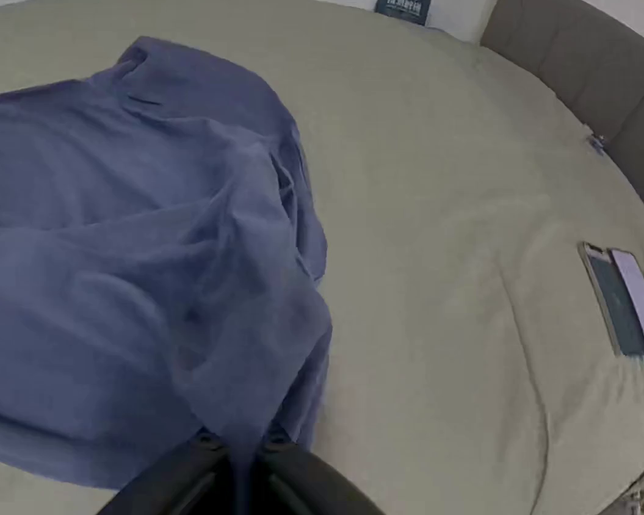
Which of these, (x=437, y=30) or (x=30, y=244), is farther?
(x=437, y=30)

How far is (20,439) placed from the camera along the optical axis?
109 millimetres

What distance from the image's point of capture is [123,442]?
0.421 feet

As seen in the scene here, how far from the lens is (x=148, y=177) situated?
0.220 meters

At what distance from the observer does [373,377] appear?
19.2 cm

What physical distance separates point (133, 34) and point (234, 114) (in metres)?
0.308

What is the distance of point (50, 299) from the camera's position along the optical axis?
0.491ft

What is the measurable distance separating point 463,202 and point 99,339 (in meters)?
0.311

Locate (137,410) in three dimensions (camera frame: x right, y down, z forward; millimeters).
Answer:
(-85, 74, 138)

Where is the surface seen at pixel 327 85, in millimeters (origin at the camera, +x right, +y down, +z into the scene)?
(13, -203, 384)

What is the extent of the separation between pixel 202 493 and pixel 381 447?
0.430ft

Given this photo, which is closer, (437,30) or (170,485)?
(170,485)

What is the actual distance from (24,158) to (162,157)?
4.70 inches

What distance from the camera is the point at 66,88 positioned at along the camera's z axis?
237mm

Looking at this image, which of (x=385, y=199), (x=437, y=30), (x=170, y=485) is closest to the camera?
(x=170, y=485)

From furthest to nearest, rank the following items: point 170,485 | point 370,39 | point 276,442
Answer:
1. point 370,39
2. point 276,442
3. point 170,485

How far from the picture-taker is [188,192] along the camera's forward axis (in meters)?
0.221

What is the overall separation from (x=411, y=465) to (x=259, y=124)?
0.270 metres

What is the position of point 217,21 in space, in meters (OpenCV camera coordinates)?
(-0.156, -0.400, 0.479)

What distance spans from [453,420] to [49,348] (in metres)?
0.234

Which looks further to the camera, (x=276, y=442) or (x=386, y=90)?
(x=386, y=90)

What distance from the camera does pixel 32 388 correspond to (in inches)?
4.86

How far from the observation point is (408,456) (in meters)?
0.170
